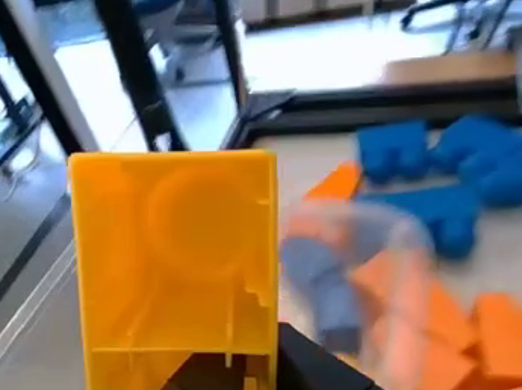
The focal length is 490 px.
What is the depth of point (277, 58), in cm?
271.2
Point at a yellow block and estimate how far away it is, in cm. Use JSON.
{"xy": [173, 210], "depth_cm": 8.2}
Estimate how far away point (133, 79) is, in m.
1.78
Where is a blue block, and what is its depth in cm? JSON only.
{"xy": [392, 142], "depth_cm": 46.1}
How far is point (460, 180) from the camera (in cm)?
43.1
